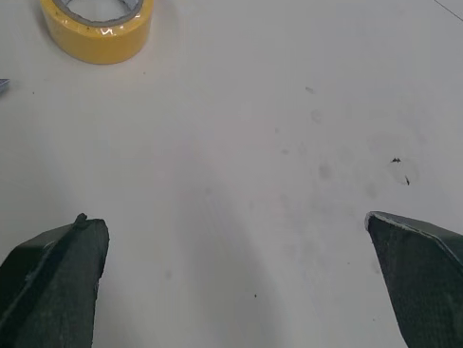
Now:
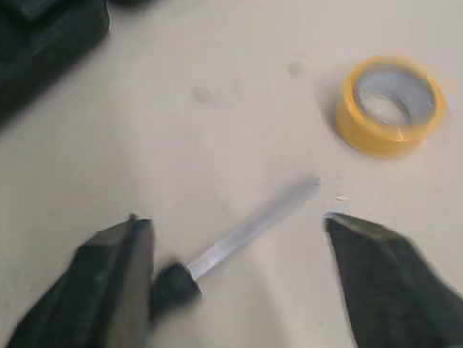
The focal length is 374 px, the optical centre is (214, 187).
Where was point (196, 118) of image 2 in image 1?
out of view
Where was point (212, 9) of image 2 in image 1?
out of view
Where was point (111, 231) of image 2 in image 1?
on the gripper
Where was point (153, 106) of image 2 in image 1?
out of view
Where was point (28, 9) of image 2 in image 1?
out of view
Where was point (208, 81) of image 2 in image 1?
out of view
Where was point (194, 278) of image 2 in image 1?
out of view
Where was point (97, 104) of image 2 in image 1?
out of view
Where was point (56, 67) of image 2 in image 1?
out of view
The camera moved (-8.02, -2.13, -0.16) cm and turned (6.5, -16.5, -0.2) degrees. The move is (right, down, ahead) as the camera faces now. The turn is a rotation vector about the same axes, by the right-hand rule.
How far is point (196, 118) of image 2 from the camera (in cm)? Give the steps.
In image 1: out of view, so can't triangulate
Depth by eye ≈ 18.2 cm
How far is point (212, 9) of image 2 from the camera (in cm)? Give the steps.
In image 1: out of view, so can't triangulate
Depth by eye ≈ 20.9 cm
